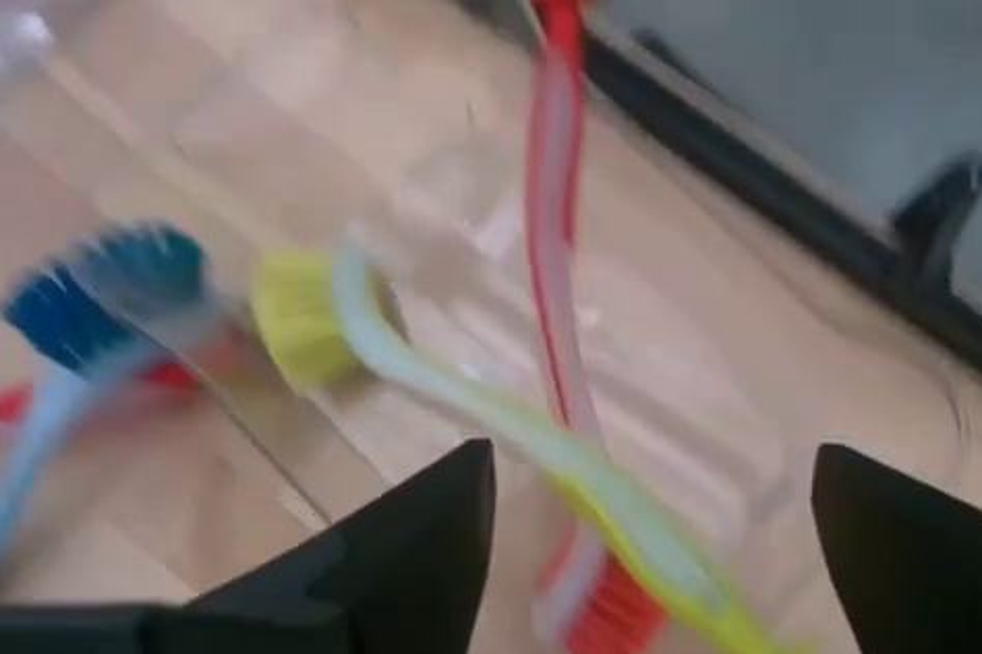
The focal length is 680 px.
**In the picture, if the blue brush at pixel (96,352) slid a little to the right, would the sideways gap between the blue brush at pixel (96,352) and the red brush at pixel (593,611) widen? Return JSON.**
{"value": "no"}

**Calling sorted(objects, key=lambda o: o.y) on pixel coordinates with y pointing down, which is last, the red brush at pixel (593,611) or the blue brush at pixel (96,352)? Return JSON.**
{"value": "the red brush"}

**Which side edge of the image is the red brush at pixel (593,611) not nearer to than the blue brush at pixel (96,352), right or left? Return JSON.**
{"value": "left"}

**Going from the top of the image toward the bottom, which do you get to later: the blue brush at pixel (96,352) or the red brush at pixel (593,611)? Return JSON.**
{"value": "the red brush"}

